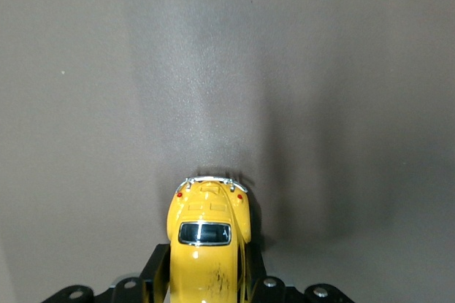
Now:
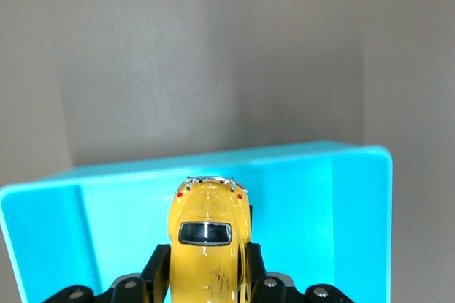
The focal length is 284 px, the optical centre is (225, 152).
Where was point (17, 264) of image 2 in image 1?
out of view
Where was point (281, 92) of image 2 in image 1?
[367, 259]
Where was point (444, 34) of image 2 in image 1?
out of view
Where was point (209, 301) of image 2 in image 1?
moved
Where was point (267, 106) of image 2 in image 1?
[339, 281]
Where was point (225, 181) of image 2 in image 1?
moved
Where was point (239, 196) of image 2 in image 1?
moved
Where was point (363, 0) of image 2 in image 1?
out of view
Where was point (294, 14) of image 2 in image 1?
[396, 117]
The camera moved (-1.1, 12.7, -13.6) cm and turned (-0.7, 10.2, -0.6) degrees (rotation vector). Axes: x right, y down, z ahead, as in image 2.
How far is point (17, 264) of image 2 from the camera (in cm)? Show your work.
Same point in image 1: out of view, so can't triangulate
Depth by eye ≈ 23.0 cm
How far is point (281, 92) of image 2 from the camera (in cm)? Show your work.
Same point in image 1: (367, 259)
Lens distortion: small
Without the rotation = (367, 259) rotated by (0.7, -10.2, 0.6) degrees = (307, 249)
Shift in y = 249 − 92 = 157 px
Pixels from centre = 249 − 152 = 97 px
Depth = (focal length × move down − pixels from centre × move ahead) ÷ shift = (284 × 12.7 − 97 × (-13.6)) ÷ 157 = (3606.8 − (-1319.2)) ÷ 157 = 4926 ÷ 157 = 31.4 cm
